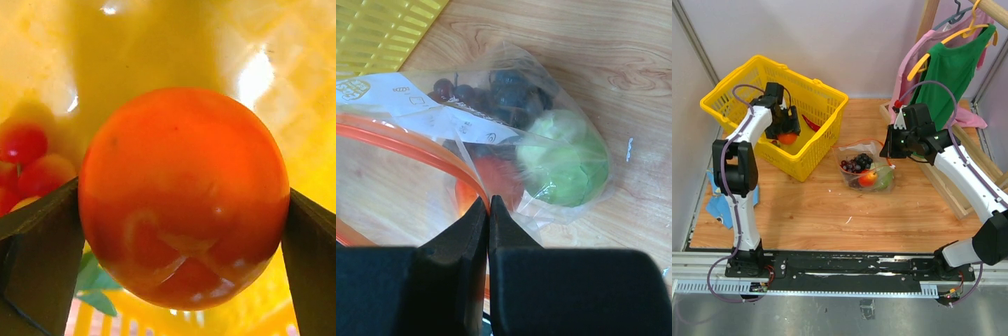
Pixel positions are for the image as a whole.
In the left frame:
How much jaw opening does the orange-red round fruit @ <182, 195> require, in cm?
~7.4 centimeters.
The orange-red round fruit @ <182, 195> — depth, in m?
~0.102 meters.
